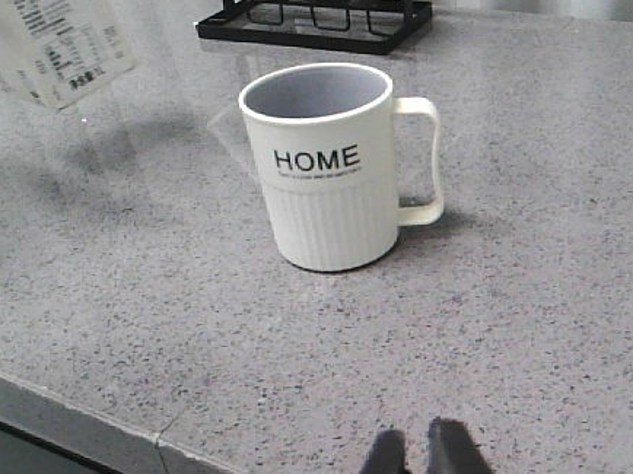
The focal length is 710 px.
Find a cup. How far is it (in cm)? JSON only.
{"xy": [305, 159], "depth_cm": 35.3}
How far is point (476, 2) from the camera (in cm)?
78.5
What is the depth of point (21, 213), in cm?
49.5
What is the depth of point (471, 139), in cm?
53.3
